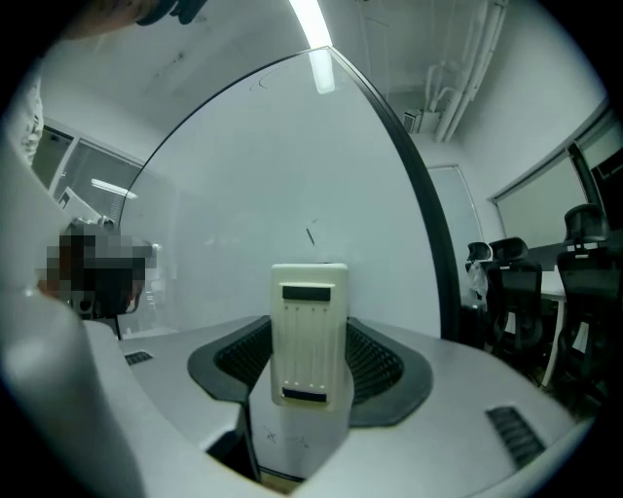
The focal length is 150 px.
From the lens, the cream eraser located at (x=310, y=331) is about 89 mm away.
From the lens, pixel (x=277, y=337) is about 92 mm away.
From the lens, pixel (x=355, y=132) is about 136 mm away.
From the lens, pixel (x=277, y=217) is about 146 mm away.
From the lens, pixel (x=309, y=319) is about 90 mm away.
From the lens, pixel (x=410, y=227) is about 111 mm away.
